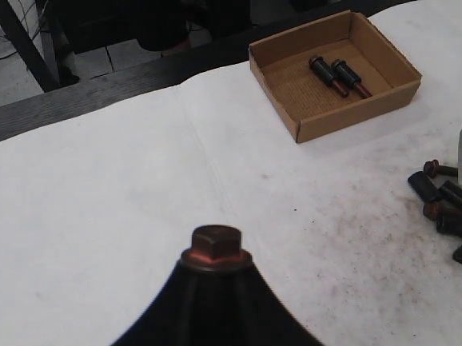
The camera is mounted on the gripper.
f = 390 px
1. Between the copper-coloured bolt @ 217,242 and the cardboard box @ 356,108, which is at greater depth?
the cardboard box
